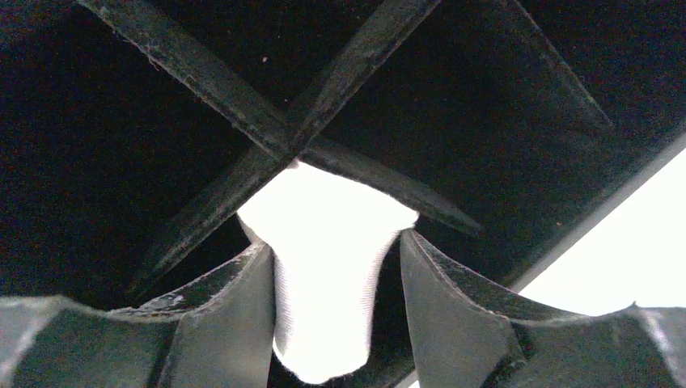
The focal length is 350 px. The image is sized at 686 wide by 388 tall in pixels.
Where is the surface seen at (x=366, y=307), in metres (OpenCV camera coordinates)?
(0.008, 0.045, 0.137)

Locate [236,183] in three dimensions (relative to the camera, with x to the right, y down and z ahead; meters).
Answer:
(-0.039, -0.004, 0.123)

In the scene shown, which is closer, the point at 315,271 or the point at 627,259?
the point at 315,271

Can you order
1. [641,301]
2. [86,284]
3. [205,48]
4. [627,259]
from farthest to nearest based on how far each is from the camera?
[641,301] > [627,259] > [205,48] > [86,284]

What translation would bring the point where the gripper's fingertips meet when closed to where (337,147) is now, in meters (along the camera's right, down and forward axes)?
(-0.002, -0.037, 0.003)

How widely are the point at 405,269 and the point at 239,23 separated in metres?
0.117

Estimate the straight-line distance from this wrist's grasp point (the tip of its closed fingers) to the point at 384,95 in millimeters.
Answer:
66

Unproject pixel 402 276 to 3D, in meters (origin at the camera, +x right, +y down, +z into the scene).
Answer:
(0.023, 0.033, 0.141)

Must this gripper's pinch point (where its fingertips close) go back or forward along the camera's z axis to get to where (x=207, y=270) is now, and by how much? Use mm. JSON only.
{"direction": "forward", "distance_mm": 25}

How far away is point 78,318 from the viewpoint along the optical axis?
38mm

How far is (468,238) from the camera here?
0.146 m

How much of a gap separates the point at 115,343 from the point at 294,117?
10.0cm

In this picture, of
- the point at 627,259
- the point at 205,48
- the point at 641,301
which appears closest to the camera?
the point at 205,48

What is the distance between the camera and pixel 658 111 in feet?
0.388

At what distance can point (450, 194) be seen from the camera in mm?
170

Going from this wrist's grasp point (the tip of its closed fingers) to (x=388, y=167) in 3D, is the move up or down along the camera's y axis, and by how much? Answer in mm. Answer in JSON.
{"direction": "up", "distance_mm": 30}

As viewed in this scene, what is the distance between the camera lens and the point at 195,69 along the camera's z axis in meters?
0.100

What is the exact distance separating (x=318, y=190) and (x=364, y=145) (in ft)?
0.158

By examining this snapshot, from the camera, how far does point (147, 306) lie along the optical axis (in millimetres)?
69

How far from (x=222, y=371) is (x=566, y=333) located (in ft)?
0.212

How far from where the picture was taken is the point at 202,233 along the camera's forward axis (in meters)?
0.116

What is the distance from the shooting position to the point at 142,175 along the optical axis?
0.154 meters

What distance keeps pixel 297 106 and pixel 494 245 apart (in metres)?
0.096

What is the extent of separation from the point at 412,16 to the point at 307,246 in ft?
0.272

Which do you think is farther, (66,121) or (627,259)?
(627,259)

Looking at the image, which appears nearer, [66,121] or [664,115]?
[664,115]

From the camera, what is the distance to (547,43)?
112mm
